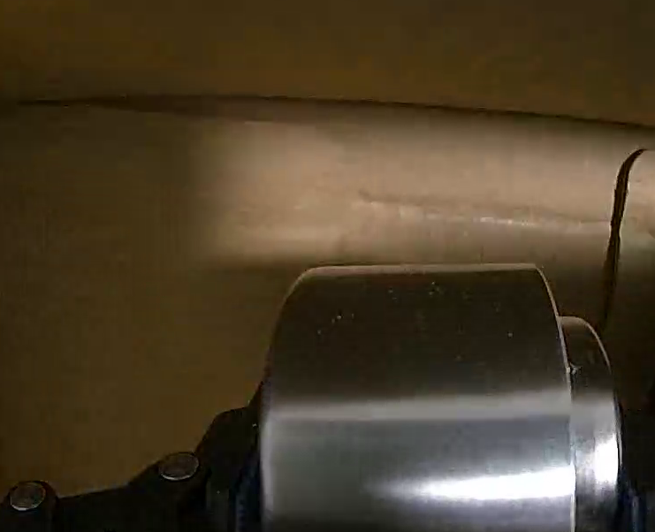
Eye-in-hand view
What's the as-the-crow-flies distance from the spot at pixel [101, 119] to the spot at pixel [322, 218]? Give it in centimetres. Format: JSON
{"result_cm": 6.5}
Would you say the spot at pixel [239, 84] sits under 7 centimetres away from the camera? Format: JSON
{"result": false}
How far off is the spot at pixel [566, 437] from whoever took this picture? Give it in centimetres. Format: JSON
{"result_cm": 7.3}
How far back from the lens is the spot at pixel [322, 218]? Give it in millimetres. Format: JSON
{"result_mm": 139}
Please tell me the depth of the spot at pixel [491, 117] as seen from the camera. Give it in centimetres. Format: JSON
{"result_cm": 13.5}
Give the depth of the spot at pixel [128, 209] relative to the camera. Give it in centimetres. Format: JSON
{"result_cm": 13.6}
